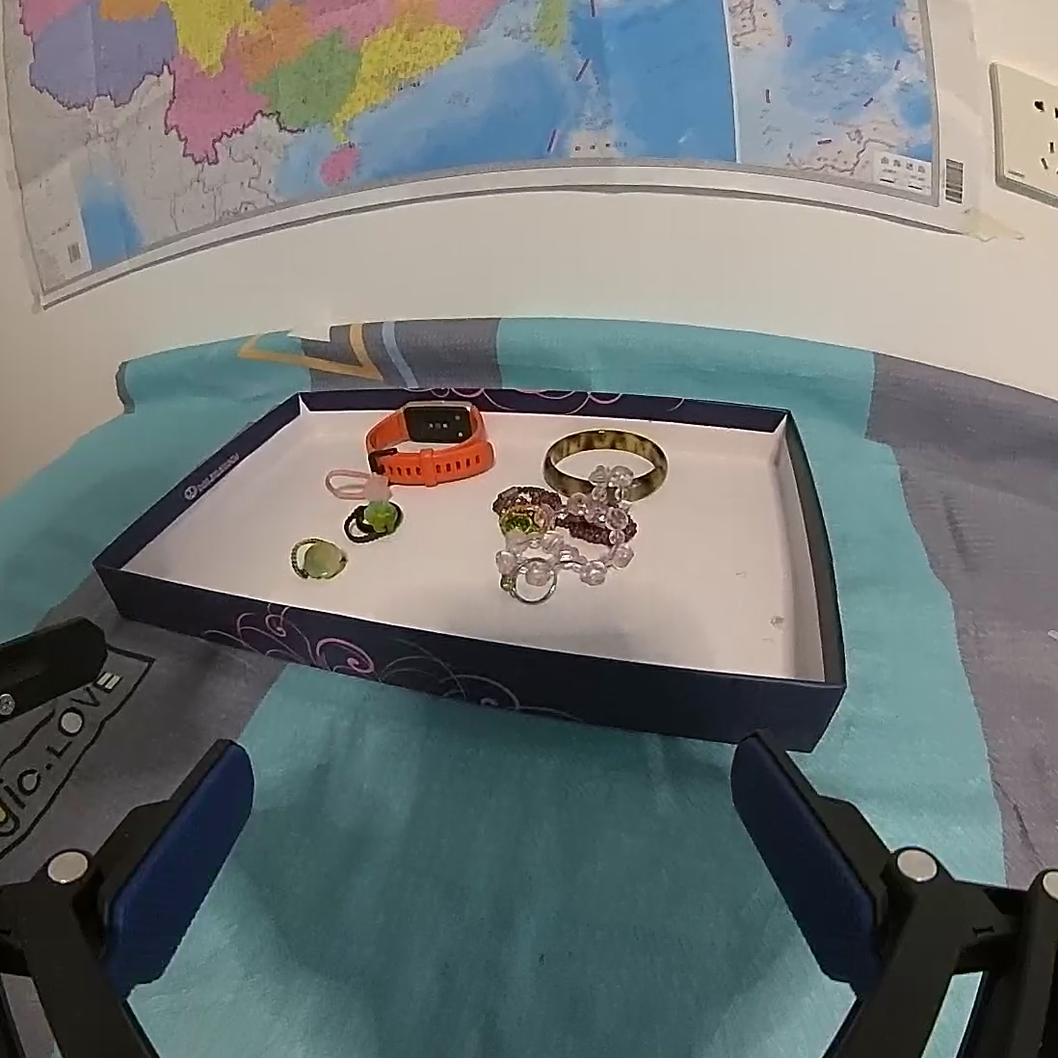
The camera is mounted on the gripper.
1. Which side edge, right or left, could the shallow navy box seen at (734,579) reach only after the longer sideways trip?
left
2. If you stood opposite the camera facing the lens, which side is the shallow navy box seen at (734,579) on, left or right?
left
